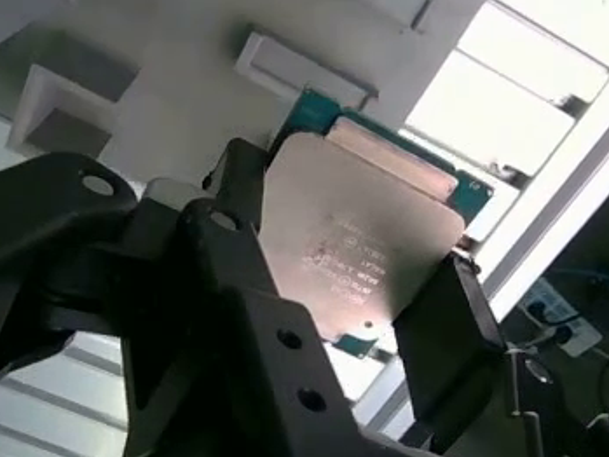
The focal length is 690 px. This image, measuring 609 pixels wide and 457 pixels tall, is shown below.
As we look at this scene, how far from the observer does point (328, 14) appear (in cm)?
27.5

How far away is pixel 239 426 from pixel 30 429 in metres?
0.38

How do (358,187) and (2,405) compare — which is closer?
(358,187)

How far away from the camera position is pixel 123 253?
0.329 feet

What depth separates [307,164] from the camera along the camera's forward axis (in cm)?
13.5

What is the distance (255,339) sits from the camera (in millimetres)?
81

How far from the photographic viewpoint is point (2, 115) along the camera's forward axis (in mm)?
310

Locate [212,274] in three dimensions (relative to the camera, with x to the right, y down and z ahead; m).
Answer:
(-0.012, 0.006, 0.093)

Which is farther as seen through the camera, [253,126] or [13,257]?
[253,126]

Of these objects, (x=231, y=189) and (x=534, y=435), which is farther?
(x=231, y=189)

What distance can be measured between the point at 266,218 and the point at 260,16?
161 millimetres

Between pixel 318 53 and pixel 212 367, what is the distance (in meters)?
0.22

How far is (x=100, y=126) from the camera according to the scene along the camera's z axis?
0.30m

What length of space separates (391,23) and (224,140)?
3.42 inches

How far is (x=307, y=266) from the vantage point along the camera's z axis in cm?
14.6

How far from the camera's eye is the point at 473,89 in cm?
29.9

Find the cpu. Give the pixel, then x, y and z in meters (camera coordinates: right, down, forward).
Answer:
(363, 239), at (0.012, 0.002, 0.144)

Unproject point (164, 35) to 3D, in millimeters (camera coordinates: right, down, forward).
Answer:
(-57, -78, 283)
